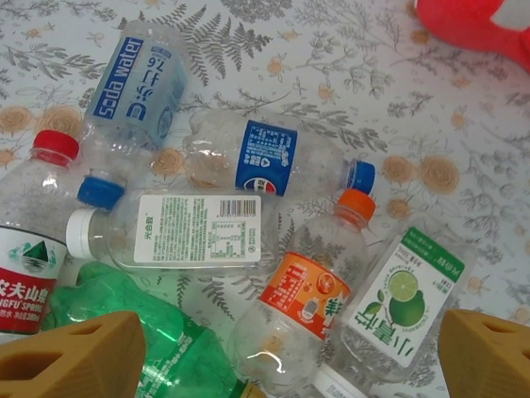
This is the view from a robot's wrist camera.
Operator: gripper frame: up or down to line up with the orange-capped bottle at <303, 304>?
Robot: down
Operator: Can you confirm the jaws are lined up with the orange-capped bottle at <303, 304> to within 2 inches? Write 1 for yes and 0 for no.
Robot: 0
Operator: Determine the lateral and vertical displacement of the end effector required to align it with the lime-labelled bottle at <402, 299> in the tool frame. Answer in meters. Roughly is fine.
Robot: 0.08 meters right and 0.12 meters down
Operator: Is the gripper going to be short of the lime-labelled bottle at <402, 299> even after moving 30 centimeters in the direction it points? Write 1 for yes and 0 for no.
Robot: 0
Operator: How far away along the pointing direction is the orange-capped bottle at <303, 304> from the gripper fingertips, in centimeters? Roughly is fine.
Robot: 12 centimeters
